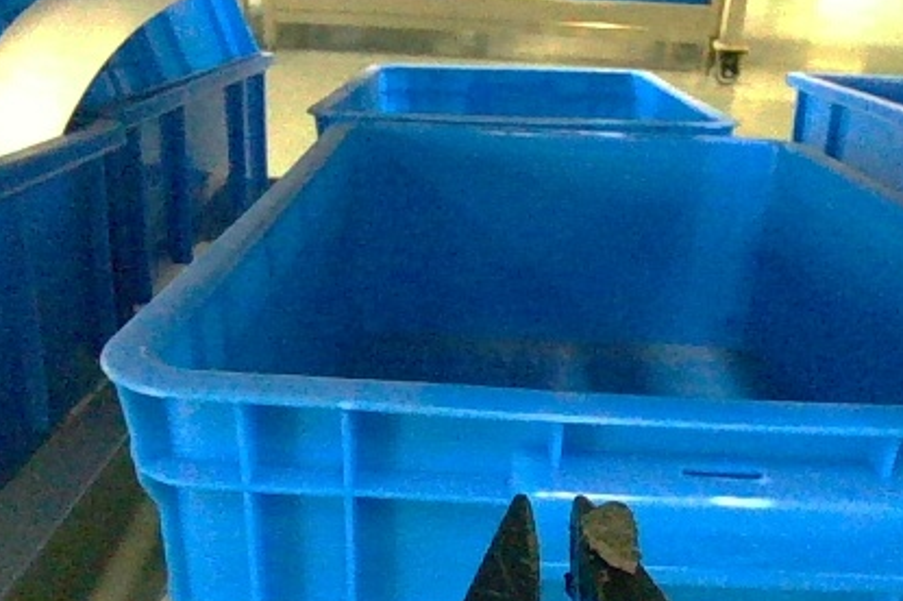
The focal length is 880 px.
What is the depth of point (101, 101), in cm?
60.7
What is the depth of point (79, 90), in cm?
51.4
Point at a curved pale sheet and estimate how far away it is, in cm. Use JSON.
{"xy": [33, 79], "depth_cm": 52.7}
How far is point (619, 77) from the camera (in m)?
0.997
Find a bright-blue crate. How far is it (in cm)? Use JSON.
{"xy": [492, 96], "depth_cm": 100.7}
